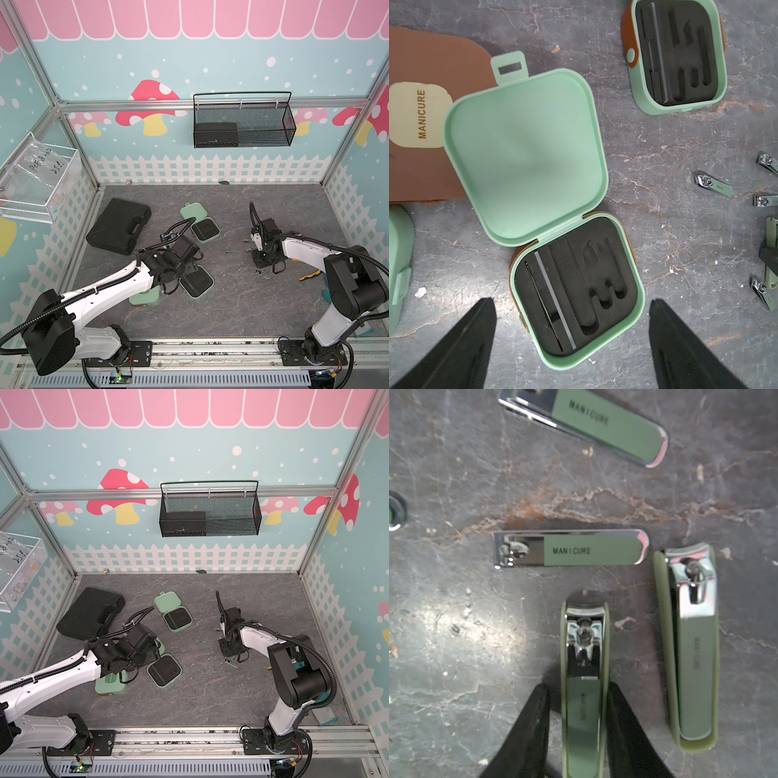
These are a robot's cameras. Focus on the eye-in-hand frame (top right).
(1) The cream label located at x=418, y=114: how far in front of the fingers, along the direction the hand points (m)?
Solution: That'd be 0.09 m.
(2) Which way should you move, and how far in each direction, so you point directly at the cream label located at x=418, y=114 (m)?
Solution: Just 0.10 m to the left and 0.06 m up.
